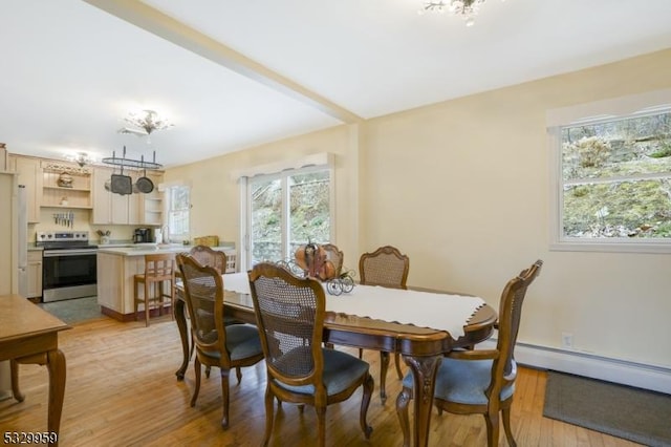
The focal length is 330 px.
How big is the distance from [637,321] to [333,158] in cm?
323

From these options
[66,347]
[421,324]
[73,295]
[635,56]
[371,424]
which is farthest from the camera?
[73,295]

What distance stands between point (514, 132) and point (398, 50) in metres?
1.35

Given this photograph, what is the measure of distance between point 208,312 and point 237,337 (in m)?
0.32

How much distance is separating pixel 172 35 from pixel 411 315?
2.23m

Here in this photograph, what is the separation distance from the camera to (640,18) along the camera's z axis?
2.08 m

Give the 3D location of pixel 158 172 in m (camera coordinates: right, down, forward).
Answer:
(-3.72, -1.07, 7.00)

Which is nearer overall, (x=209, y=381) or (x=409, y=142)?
(x=209, y=381)

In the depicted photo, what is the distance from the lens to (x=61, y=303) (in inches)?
205

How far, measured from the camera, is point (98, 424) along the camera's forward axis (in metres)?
2.08

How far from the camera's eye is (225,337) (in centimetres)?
221

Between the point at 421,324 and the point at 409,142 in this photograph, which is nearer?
the point at 421,324

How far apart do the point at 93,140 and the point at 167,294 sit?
241cm

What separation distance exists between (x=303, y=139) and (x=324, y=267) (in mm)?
2652

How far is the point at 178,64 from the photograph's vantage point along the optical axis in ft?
8.55

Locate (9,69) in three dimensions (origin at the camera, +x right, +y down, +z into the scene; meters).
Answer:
(-2.56, -1.21, 2.61)

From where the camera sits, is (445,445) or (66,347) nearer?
(445,445)

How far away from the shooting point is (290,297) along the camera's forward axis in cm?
160

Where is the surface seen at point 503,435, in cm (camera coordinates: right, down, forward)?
(101, 127, 198)

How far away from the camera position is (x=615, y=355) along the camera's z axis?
2584mm

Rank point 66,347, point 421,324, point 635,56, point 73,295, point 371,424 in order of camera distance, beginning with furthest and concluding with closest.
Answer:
point 73,295 → point 66,347 → point 635,56 → point 371,424 → point 421,324

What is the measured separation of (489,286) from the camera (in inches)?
123

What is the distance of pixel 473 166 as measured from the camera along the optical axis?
10.5ft
